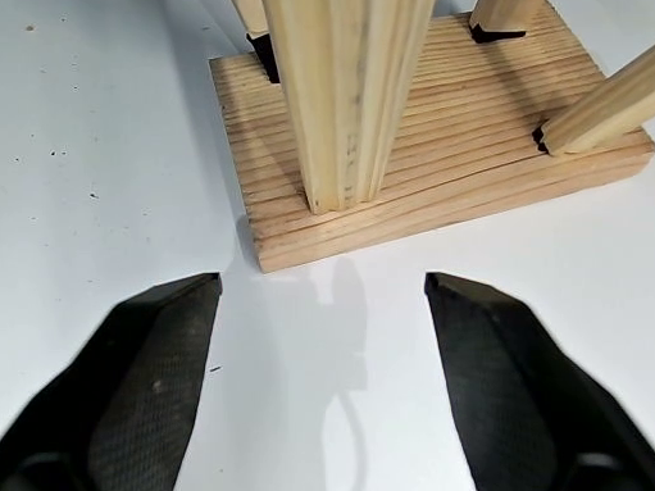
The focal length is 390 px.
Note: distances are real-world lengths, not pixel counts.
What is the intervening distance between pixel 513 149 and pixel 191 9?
24.3 centimetres

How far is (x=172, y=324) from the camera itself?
7.6 cm

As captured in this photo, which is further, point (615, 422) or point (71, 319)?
point (71, 319)

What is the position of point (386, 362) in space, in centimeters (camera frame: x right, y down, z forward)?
(3.0, 5.9, 19.3)

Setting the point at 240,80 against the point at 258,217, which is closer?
the point at 258,217

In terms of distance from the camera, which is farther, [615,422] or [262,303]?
[262,303]

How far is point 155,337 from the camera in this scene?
6.9cm

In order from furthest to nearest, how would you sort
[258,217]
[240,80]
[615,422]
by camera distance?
[240,80]
[258,217]
[615,422]

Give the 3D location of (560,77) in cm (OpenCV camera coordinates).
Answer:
(14.5, -10.4, 24.2)

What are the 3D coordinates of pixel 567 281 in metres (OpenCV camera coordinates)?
(0.133, 0.020, 0.212)

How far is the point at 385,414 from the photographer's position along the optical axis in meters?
0.184

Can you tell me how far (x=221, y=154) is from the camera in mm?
239

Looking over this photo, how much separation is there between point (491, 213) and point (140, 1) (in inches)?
11.26

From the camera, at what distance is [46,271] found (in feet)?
0.683

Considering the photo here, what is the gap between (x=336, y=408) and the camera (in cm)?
18.4

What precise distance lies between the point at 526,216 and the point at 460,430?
0.183 metres

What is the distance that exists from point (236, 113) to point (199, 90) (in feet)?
0.168

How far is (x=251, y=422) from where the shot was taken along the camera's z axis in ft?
0.596

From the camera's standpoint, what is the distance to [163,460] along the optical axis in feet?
0.229

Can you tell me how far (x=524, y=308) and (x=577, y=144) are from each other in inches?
7.01

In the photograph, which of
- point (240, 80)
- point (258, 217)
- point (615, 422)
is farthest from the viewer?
point (240, 80)

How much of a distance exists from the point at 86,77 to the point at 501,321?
0.293 meters

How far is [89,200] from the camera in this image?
0.225 meters
